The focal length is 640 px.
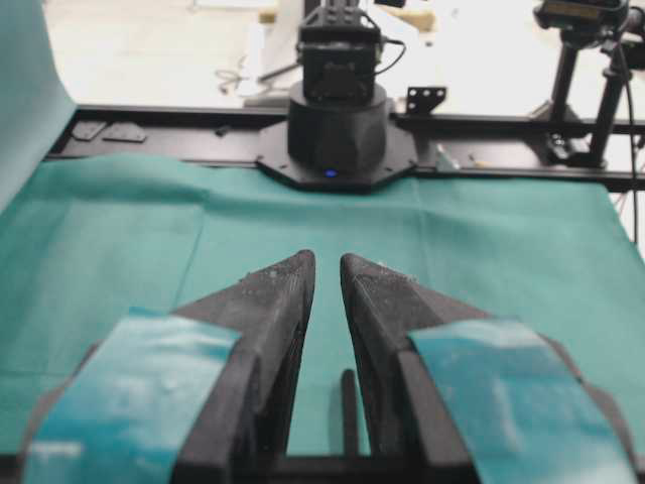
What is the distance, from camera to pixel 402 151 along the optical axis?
2.735ft

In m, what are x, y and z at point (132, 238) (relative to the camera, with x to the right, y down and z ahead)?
(-0.193, 0.001, 0.687)

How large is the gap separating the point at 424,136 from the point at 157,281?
466mm

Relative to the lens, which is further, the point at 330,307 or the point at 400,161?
the point at 400,161

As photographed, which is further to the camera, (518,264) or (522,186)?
(522,186)

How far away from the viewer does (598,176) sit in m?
0.835

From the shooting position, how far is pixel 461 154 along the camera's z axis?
875 mm

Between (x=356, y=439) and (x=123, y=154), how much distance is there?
0.483 m

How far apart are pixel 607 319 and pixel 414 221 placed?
22.9cm

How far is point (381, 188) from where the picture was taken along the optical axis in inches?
31.06

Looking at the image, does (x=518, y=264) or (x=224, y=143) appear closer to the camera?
(x=518, y=264)

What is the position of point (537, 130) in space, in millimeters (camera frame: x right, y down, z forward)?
(329, -157, 939)

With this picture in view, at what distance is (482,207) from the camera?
0.773 m

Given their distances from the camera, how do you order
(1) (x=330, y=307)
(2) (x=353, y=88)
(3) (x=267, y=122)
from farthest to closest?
(3) (x=267, y=122), (2) (x=353, y=88), (1) (x=330, y=307)

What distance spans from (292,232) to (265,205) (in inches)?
2.00

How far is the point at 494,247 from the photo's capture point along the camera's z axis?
0.698 m

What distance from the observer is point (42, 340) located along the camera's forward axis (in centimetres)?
55.8

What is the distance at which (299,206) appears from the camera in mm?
743

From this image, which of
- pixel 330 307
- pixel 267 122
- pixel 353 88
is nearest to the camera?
pixel 330 307

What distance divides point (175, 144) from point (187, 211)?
168 mm

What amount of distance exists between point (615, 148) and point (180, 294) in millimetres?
658

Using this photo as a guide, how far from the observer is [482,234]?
28.23 inches

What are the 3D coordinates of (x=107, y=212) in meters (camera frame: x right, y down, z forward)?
(-0.234, -0.029, 0.731)
